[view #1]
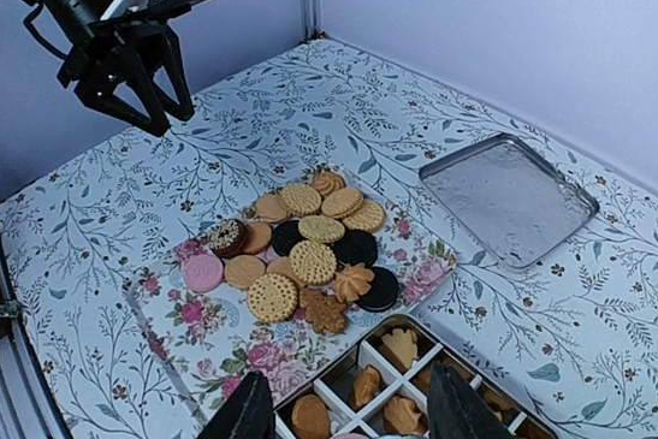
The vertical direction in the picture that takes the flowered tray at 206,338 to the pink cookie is up.
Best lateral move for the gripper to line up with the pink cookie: left.
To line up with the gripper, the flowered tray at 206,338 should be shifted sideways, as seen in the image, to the right.
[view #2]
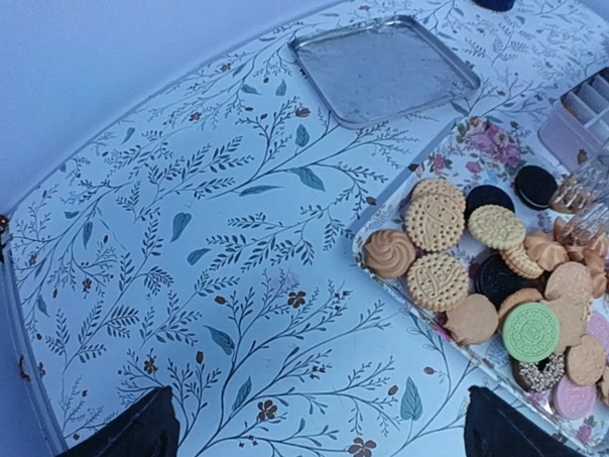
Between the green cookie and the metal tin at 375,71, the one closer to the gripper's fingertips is the green cookie.
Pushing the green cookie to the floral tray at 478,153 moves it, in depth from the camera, farther
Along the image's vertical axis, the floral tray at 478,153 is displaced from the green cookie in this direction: up.
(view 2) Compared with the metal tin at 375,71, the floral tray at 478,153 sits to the right in the photo.
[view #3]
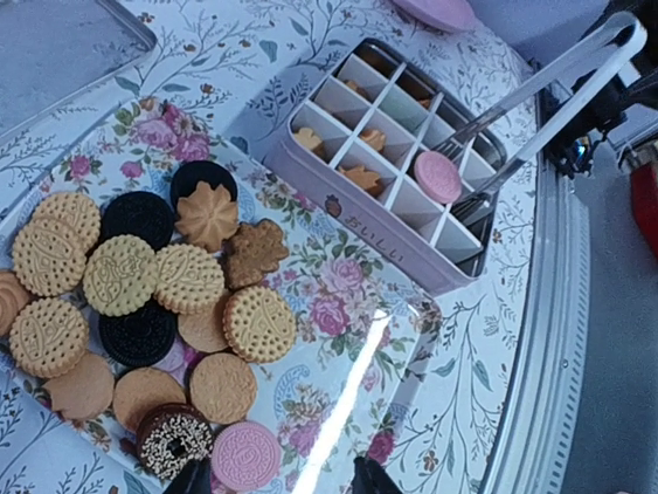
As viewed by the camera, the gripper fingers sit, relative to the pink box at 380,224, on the left.
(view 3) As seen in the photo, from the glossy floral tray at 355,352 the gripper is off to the left.
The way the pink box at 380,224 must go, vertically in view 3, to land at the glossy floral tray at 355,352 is down.
